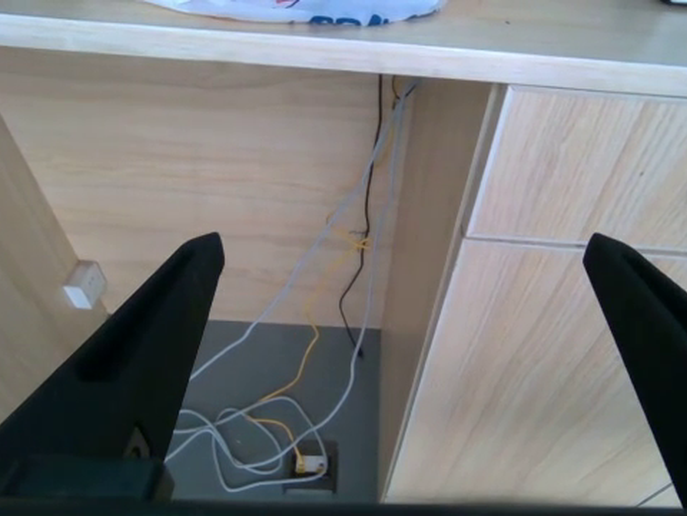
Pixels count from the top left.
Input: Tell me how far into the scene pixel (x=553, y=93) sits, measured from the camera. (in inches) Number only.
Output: 11.6
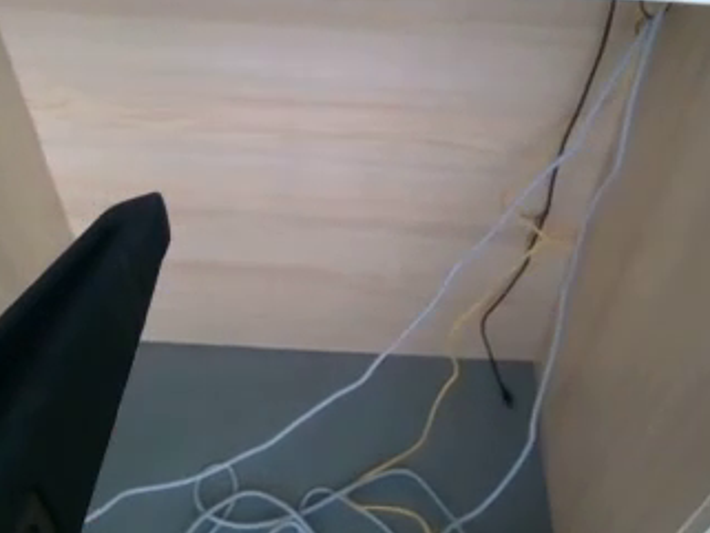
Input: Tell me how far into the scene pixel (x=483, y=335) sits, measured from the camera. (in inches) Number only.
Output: 47.3
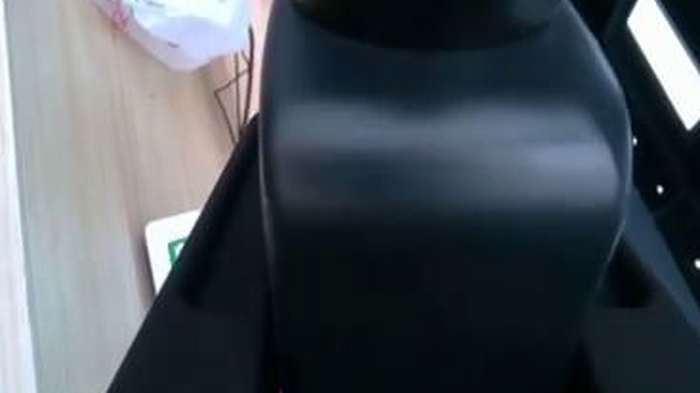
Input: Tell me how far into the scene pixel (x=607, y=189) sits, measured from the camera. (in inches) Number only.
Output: 2.5
